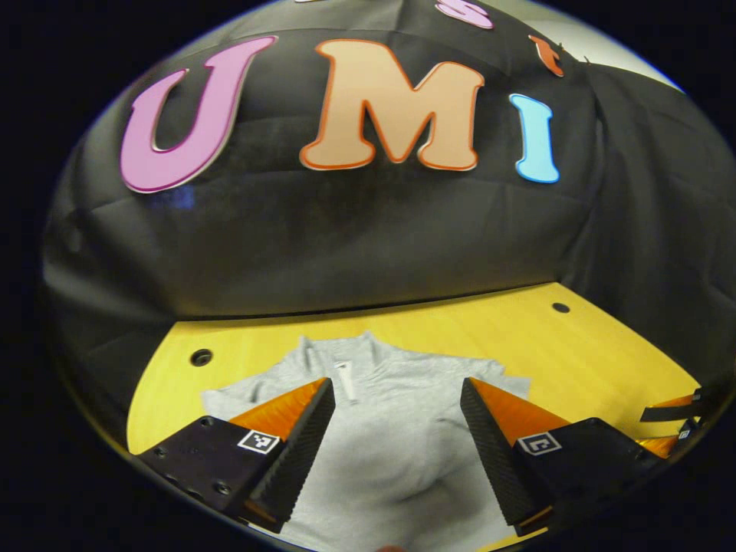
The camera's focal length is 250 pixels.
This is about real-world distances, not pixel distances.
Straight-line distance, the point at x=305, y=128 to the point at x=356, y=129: 7.9 centimeters.
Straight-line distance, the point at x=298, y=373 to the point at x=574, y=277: 81.2 centimeters.
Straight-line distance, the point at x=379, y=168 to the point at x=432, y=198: 11.5 centimeters.
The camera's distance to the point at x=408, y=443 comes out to 20.2 centimeters.
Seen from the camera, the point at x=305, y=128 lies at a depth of 29.7 centimeters.
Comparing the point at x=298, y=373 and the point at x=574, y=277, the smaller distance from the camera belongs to the point at x=298, y=373.
